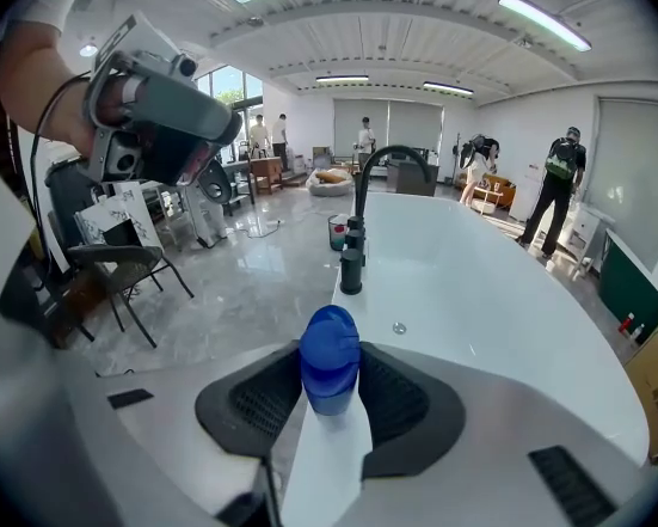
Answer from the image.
> How far does the surface at column 399, row 189 lie from the point of view of this shot? Answer in meters. Roughly is fine.
Roughly 1.9 metres
> Give me the depth of the surface at column 314, row 198. Answer in meters. Roughly is fine.
Roughly 3.2 metres
> Compute the norm of the vector from the surface at column 263, row 219 to the surface at column 399, row 189. Answer in meters. Roughly is fine.
Roughly 1.8 metres
> Measure the straight-line distance from the surface at column 373, row 91 to the surface at column 444, row 263. Answer in meters. Roughly is fine.
Roughly 5.8 metres
